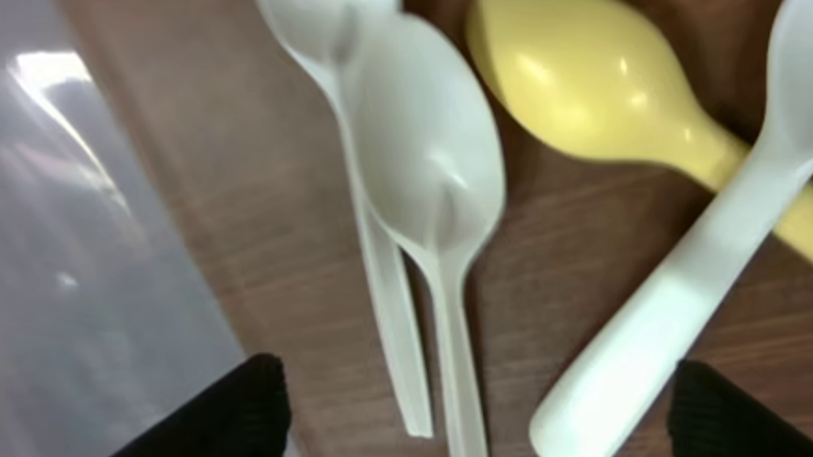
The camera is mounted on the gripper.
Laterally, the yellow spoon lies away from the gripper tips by 22 millimetres to the right.
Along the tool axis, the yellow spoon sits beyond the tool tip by 54 millimetres.
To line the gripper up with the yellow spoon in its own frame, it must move 36 millimetres up.
